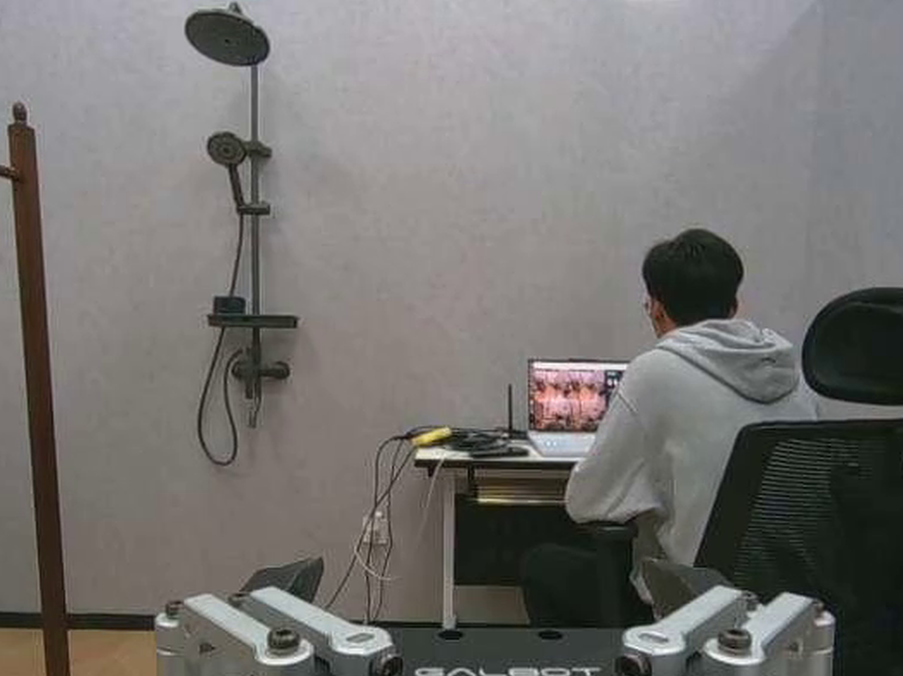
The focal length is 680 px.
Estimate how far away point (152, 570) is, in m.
2.361
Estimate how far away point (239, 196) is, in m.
2.130
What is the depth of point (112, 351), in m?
2.283
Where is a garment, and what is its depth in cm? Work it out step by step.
Location: (718, 375)
Edges: (614, 520), (771, 332)
Apparent span = sqrt((771 - 614)**2 + (520 - 332)**2) = 245 px
Real span ~ 44.4 cm
Distance = focal length * real span / apparent span = 680 * 44.4 / 245 = 123.2 cm
